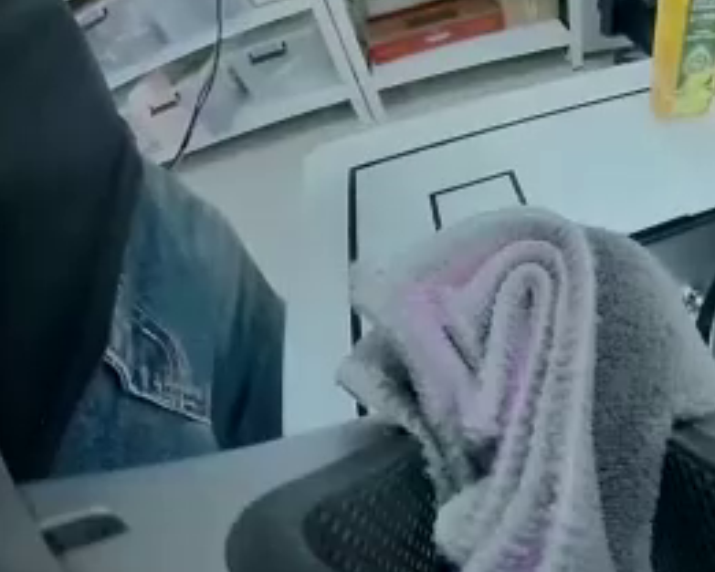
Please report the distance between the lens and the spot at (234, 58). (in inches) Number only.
70
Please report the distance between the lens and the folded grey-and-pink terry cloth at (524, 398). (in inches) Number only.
3
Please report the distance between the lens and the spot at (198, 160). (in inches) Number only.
87
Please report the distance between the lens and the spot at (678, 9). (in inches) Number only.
7
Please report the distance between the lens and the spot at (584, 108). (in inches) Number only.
12
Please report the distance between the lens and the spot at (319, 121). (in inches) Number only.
78
